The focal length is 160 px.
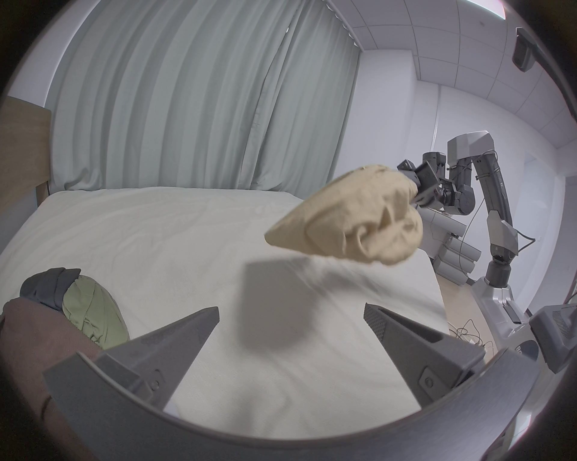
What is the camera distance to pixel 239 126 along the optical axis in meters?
1.05

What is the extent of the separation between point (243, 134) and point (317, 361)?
1401 millimetres

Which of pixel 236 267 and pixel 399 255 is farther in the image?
pixel 236 267

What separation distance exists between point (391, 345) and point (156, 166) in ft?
4.05

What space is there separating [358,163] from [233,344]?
230.0 centimetres

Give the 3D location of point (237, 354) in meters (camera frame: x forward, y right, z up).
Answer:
(0.172, -0.070, -0.169)

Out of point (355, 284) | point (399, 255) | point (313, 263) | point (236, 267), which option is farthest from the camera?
point (313, 263)

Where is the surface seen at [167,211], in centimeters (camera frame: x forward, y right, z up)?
(51.2, -47.0, 7.5)

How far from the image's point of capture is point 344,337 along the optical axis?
0.23 metres

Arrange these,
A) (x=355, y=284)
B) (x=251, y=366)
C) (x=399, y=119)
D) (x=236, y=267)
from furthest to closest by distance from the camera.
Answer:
(x=399, y=119), (x=355, y=284), (x=236, y=267), (x=251, y=366)

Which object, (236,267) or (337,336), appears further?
(236,267)

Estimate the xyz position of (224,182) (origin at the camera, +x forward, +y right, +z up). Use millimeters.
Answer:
(1207, -528, 398)

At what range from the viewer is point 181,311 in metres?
0.20

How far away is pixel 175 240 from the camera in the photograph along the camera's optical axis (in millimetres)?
363

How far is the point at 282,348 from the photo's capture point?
19.7 cm

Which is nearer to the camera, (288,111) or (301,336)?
(301,336)

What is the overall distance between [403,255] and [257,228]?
506mm

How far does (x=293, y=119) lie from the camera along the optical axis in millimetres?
1309

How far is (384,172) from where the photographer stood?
158 mm

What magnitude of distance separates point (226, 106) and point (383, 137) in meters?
1.93

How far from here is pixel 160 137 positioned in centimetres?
70.1

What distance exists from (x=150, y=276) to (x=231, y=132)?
116.5cm

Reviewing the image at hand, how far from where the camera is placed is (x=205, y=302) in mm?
232
